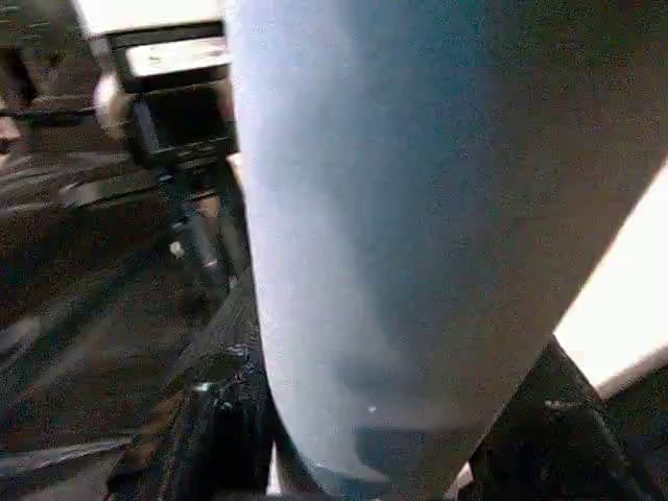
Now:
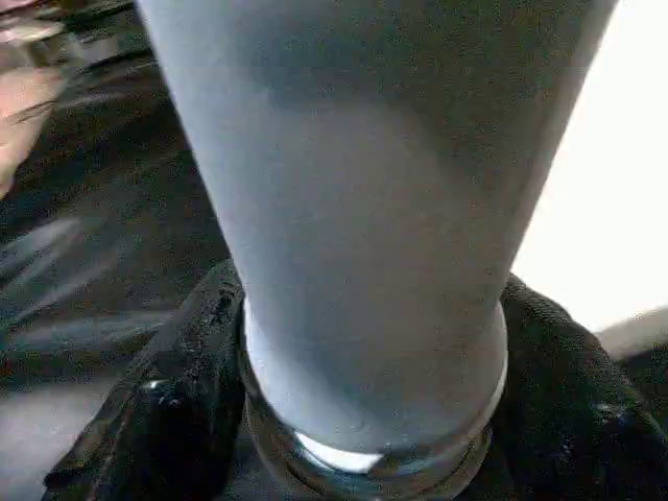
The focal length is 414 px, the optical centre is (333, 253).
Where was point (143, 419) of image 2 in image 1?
on the gripper
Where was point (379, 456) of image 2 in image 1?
out of view
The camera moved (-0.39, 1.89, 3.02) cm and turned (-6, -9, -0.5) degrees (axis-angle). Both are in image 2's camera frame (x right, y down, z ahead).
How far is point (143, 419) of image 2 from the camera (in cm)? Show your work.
Match in image 1: it moves with the camera, so can't triangulate
Estimated depth: about 5.9 cm
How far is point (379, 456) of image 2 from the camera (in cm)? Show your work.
Match in image 1: out of view, so can't triangulate
Estimated depth: about 7.5 cm
